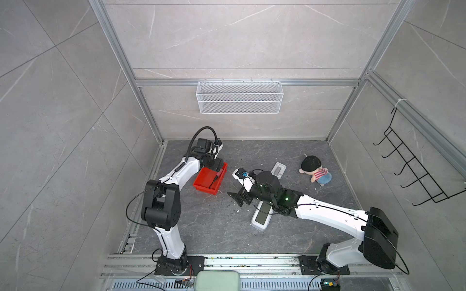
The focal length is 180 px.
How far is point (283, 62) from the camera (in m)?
0.88
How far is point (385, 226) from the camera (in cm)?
43.9
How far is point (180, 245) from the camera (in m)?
0.64
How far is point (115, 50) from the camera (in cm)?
80.2
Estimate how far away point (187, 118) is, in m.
1.13
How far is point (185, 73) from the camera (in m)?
0.91
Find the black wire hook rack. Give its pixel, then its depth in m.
(436, 194), 0.592 m
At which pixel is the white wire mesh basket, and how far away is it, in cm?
(211, 100), 95.9 cm
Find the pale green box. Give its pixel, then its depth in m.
(204, 280), 0.690 m
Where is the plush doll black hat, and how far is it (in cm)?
(311, 162), 100.0 cm
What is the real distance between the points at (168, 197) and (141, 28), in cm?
75.1
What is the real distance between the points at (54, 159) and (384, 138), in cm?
126.0
